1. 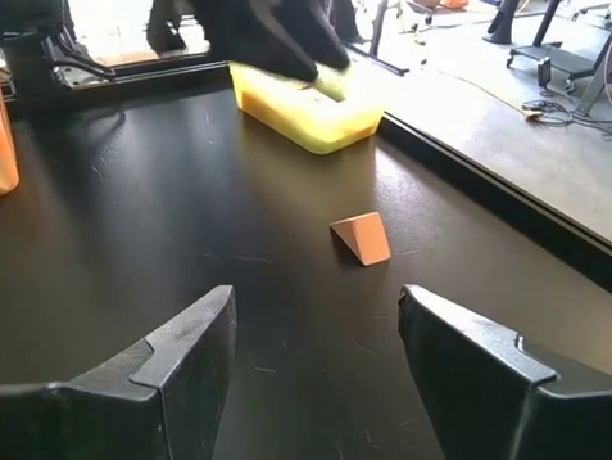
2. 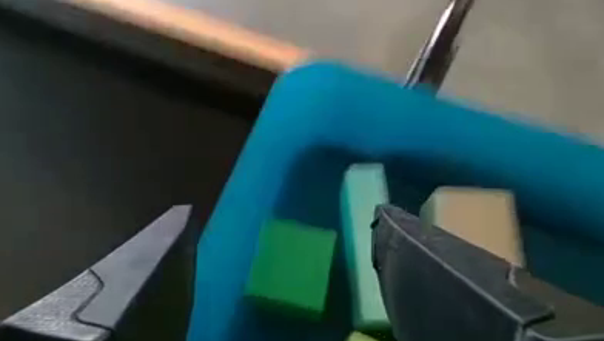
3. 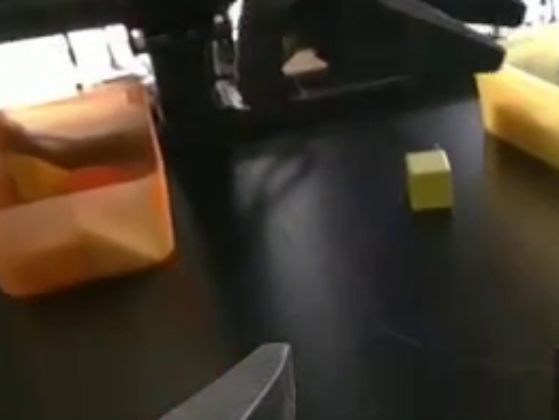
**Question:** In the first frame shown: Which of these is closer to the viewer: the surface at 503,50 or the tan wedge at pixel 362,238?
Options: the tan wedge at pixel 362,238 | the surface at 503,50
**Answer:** the tan wedge at pixel 362,238

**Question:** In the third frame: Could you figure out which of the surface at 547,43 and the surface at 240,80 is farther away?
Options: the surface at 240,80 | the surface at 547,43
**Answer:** the surface at 547,43

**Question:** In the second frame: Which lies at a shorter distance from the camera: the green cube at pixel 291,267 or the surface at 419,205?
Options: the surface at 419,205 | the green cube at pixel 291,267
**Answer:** the green cube at pixel 291,267

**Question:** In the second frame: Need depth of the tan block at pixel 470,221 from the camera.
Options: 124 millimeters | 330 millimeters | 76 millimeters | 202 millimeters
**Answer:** 202 millimeters

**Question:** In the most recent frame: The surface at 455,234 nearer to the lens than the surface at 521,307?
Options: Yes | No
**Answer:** No

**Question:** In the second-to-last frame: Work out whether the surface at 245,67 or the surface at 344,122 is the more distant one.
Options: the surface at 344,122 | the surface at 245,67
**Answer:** the surface at 245,67

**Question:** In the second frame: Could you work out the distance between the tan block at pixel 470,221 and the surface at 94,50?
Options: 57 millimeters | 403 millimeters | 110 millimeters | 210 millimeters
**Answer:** 210 millimeters

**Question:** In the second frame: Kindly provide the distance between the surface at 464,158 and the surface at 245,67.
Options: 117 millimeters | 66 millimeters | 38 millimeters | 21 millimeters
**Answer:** 117 millimeters

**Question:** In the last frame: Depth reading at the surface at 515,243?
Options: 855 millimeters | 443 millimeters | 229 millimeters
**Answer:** 443 millimeters

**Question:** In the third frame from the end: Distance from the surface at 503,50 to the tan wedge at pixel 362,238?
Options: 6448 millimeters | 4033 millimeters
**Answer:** 4033 millimeters

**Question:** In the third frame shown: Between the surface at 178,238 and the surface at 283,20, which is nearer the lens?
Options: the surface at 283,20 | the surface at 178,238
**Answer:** the surface at 283,20

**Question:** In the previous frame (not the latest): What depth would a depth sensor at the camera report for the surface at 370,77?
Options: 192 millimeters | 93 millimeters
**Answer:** 192 millimeters

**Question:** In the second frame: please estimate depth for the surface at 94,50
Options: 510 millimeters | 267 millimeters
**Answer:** 267 millimeters

